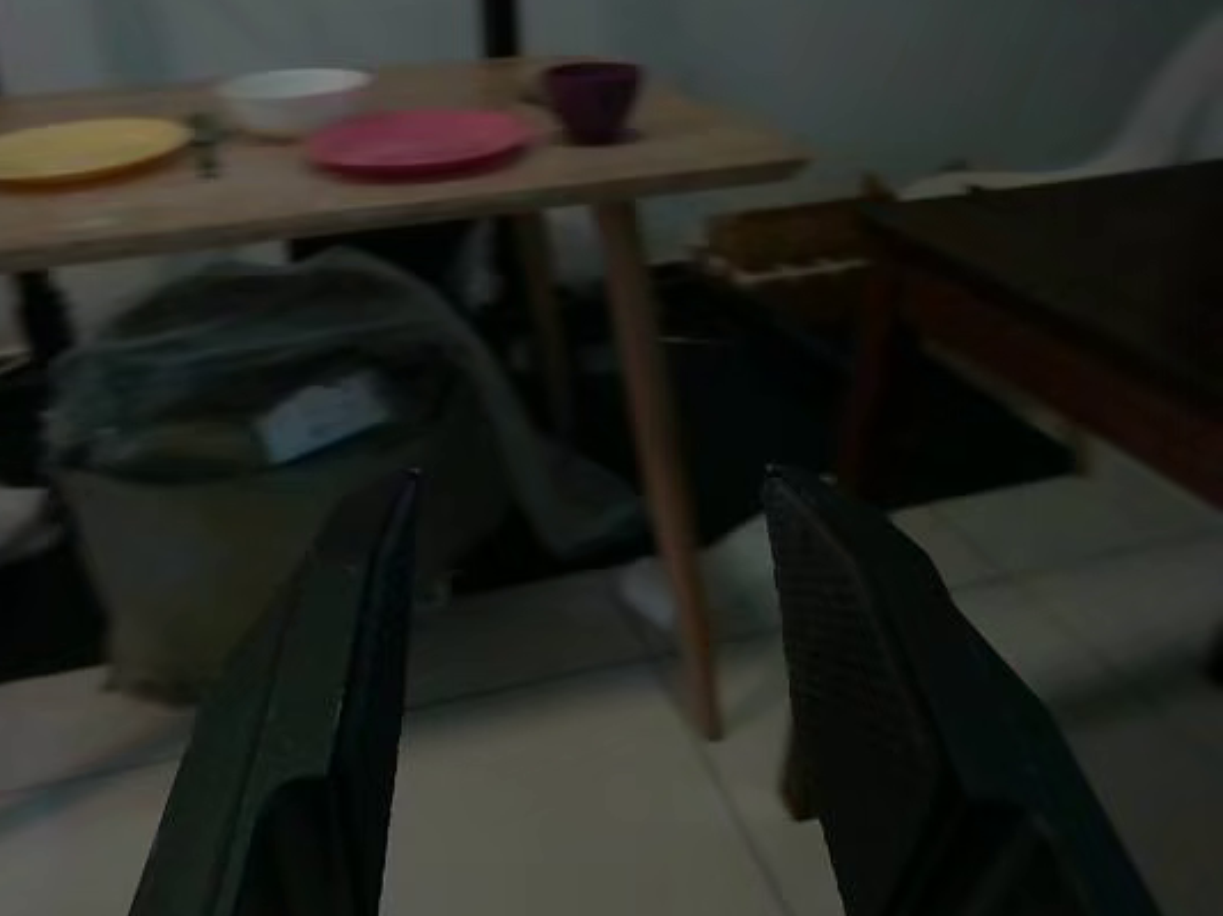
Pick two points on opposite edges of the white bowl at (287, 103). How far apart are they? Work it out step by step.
Real span: about 12.5 cm
Endpoints: (226, 103), (361, 103)
Span in the image = 361 - 226 = 135 px
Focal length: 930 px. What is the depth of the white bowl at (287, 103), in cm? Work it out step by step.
Distance = focal length * real span / span in the image = 930 * 12.5 / 135 = 86.1 cm
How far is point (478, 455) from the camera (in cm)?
109.0
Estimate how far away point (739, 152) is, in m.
0.779
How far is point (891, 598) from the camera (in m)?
0.079
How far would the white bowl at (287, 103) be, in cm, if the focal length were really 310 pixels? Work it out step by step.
Distance = focal length * real span / span in the image = 310 * 12.5 / 135 = 28.7 cm
